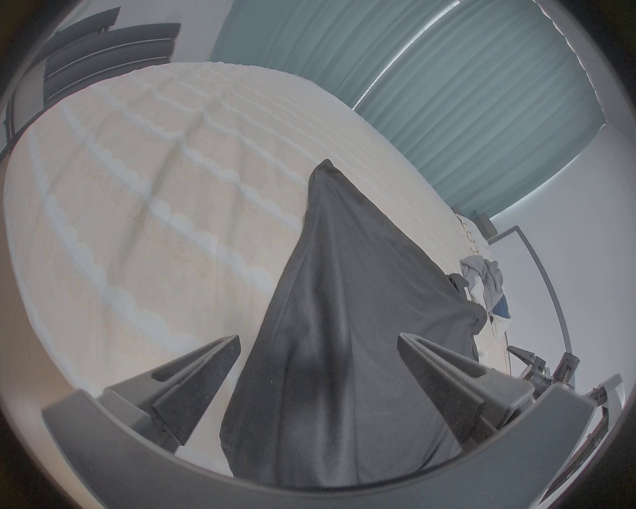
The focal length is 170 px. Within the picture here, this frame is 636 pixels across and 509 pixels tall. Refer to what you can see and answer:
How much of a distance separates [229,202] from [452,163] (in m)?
1.756

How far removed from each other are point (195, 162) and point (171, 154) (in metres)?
0.029

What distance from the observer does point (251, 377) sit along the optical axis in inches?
3.80

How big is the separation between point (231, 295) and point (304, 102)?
2.009 feet

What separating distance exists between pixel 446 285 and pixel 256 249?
1.339 ft

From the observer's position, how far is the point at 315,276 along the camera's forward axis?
0.160 m

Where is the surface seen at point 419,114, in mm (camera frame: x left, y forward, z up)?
(-801, 985, 1096)

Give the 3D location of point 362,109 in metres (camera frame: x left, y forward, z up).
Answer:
(-0.368, 1.117, 1.175)

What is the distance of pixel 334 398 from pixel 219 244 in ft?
0.517

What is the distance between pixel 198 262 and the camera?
0.378 feet

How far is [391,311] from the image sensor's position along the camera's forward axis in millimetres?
198

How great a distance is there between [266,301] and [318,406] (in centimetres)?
9.4

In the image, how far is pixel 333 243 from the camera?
184mm

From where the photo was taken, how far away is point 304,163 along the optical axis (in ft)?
0.822

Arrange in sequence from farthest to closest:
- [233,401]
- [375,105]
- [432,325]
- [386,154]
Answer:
[375,105] → [386,154] → [432,325] → [233,401]

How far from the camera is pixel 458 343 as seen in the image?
0.273 m

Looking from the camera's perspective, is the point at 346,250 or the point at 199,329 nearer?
the point at 199,329

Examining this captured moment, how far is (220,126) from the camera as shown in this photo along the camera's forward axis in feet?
0.611

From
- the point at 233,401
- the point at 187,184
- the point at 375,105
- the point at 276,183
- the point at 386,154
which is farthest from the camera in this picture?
the point at 375,105

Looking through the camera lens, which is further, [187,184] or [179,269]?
[187,184]

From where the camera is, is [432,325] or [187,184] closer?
[187,184]

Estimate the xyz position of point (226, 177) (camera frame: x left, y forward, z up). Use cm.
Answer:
(9.7, 16.1, 8.2)

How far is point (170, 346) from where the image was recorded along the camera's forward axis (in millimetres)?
81
